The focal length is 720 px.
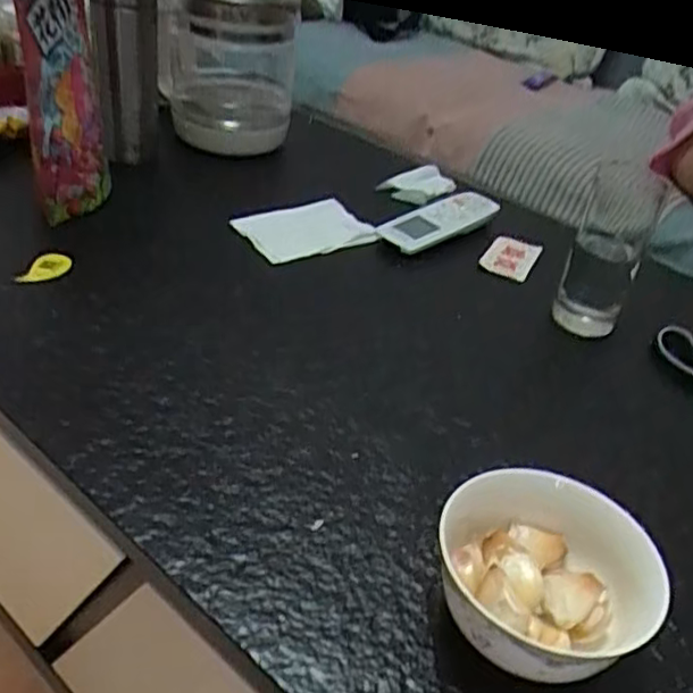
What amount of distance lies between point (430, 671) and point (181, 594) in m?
0.14

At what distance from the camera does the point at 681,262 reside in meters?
1.13

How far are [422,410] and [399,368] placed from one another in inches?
1.86

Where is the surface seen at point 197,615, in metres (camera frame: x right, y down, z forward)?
(-0.078, 0.140, 0.375)

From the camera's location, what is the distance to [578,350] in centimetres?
64.8

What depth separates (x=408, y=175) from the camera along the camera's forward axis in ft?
2.99

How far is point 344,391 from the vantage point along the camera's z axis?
533 millimetres

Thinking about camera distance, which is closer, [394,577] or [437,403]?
[394,577]

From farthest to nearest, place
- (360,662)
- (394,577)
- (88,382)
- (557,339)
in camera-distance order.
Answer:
(557,339)
(88,382)
(394,577)
(360,662)

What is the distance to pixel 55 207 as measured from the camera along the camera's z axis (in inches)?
27.20

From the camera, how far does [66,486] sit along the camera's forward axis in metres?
0.44

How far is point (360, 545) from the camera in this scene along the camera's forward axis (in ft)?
1.39

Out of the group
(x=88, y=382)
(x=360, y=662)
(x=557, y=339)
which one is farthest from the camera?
(x=557, y=339)

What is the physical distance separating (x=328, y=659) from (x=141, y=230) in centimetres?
49.4

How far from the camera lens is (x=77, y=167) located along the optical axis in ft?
2.26

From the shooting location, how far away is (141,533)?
406mm

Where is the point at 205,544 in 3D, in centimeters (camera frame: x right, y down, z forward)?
(-8.0, 11.2, 40.8)

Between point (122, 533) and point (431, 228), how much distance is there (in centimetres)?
48.0

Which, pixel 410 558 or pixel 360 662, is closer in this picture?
pixel 360 662

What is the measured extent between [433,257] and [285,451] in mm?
349

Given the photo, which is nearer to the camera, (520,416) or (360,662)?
(360,662)

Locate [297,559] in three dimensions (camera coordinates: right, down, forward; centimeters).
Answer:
(-2.8, 12.1, 40.9)

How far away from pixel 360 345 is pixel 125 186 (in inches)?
15.74
